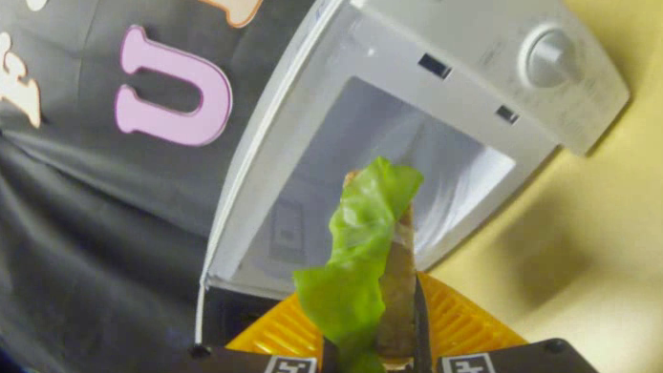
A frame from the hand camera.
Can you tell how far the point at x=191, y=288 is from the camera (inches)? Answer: 37.0
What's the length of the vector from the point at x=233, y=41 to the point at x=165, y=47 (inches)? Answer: 6.0
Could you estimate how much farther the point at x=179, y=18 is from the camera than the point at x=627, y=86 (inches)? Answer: 11.7
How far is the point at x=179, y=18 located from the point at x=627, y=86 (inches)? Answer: 28.2
